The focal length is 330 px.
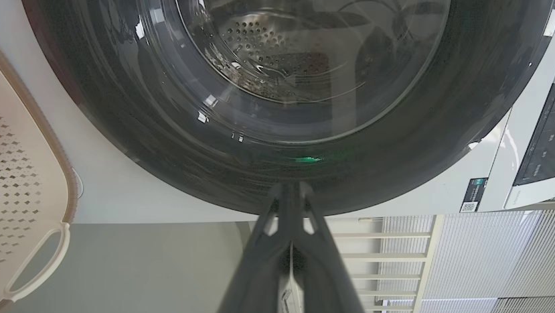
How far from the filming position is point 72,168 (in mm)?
476

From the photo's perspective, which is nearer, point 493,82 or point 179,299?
point 493,82

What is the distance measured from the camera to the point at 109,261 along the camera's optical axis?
2.551ft

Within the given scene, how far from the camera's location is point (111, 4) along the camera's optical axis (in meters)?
0.352

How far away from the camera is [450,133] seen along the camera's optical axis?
35.8 centimetres

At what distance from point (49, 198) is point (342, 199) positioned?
1.385 feet

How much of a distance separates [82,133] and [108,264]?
0.450 metres

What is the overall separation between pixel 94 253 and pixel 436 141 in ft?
2.368

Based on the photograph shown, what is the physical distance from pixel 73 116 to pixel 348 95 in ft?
1.188

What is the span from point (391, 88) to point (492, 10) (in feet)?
0.420

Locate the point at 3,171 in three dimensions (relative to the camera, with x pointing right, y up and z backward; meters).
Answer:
(-0.387, -0.021, -0.462)

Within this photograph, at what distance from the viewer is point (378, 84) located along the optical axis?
0.396m

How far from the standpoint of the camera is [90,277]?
71.2cm

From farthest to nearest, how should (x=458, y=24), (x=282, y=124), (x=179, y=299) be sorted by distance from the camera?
(x=179, y=299)
(x=282, y=124)
(x=458, y=24)

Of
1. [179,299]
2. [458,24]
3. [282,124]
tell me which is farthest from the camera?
[179,299]

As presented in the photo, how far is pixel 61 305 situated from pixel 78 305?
5.3 centimetres

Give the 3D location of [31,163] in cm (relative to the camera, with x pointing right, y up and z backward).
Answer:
(-34.3, -1.0, -45.9)

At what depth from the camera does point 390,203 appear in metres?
0.448

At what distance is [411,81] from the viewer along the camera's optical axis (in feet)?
1.229

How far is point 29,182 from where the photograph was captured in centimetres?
47.1

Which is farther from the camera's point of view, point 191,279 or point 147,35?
point 191,279

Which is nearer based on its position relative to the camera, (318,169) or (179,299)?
(318,169)

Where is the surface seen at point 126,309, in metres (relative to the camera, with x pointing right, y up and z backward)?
(-0.389, -0.397, -0.843)
